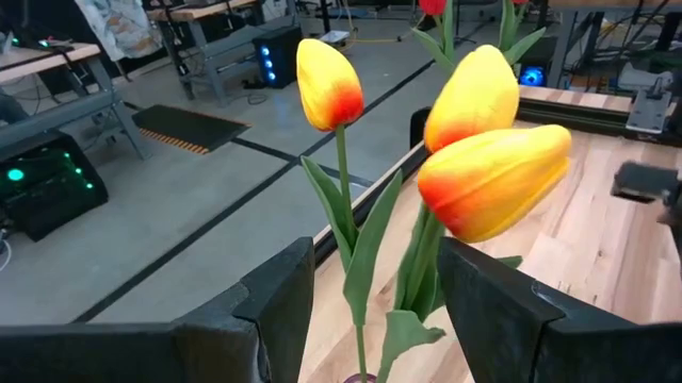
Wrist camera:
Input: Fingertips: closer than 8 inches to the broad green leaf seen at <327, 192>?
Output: Yes
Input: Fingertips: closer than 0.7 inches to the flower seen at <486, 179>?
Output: No
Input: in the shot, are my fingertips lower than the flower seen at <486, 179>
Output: Yes
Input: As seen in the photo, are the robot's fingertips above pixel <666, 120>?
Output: No
